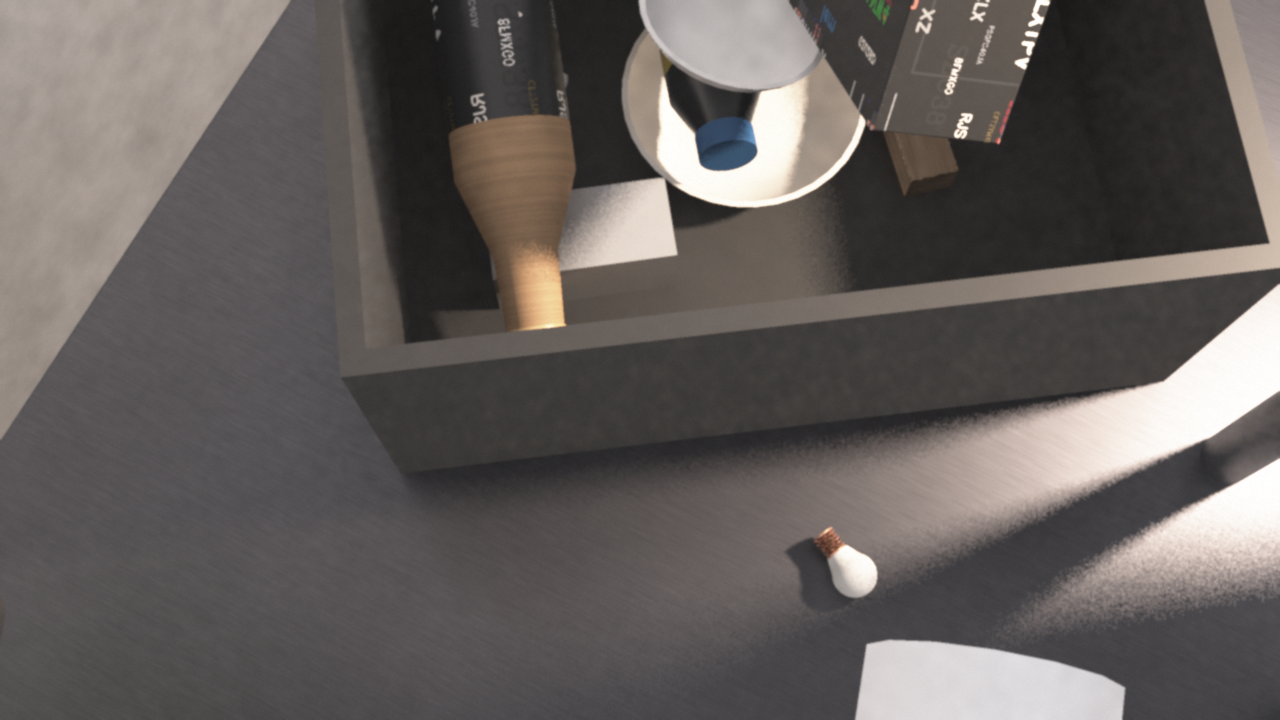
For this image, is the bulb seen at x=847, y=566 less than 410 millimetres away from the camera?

No

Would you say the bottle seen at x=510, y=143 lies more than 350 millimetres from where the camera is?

Yes

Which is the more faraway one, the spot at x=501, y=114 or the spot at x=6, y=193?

The spot at x=6, y=193

